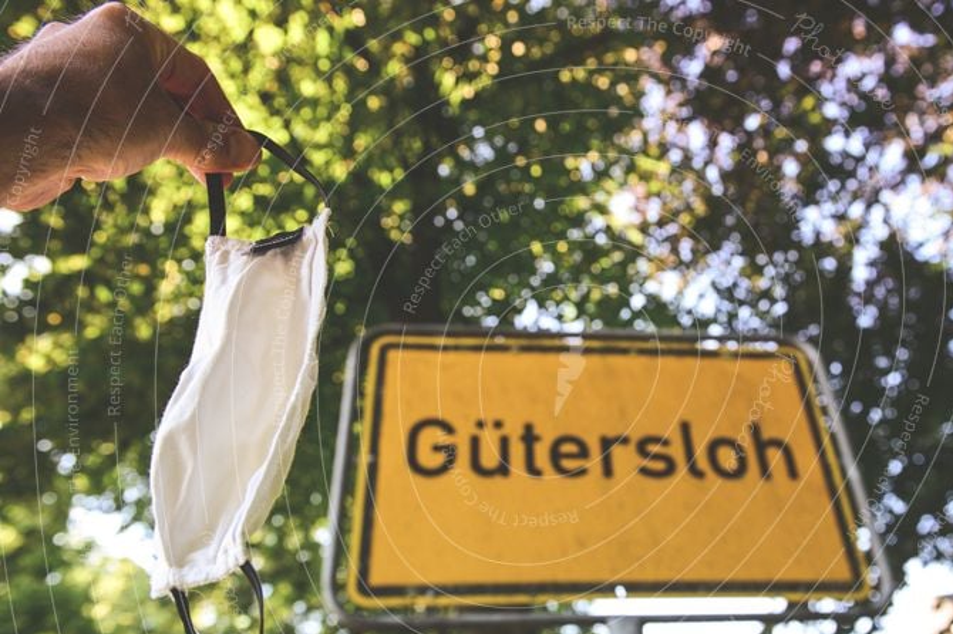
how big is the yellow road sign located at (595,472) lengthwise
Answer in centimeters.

94

